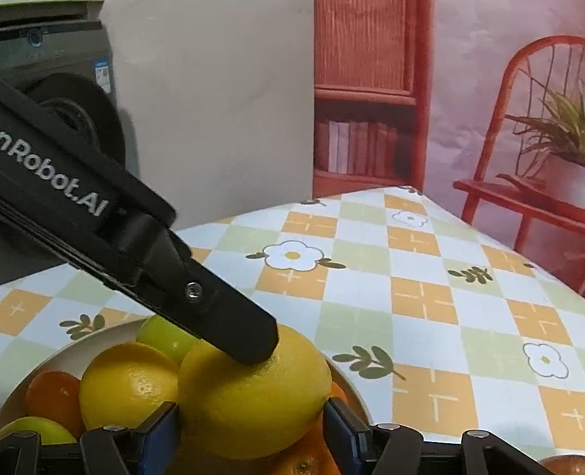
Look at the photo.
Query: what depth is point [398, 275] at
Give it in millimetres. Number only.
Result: 358
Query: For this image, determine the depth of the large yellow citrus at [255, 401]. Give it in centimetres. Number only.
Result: 11.6
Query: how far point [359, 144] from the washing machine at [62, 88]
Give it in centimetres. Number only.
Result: 72.1
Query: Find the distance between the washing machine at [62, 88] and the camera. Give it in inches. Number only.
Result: 34.0
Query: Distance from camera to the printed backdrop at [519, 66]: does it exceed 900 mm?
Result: No
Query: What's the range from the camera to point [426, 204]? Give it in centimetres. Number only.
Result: 53.4
